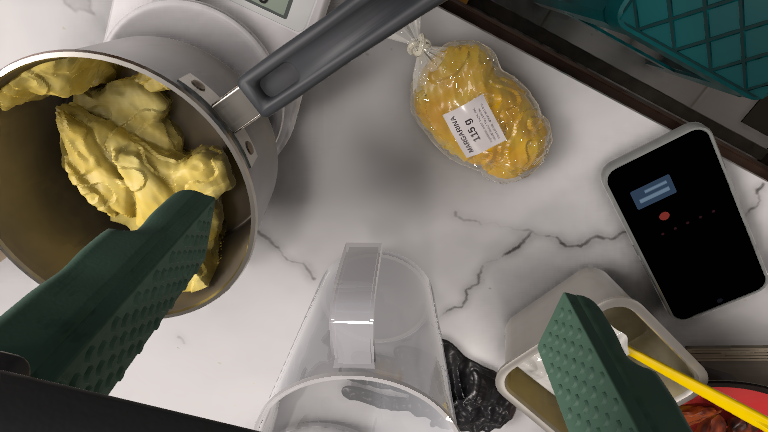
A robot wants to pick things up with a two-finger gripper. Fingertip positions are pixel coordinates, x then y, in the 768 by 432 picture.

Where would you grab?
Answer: [[436, 158], [528, 71]]

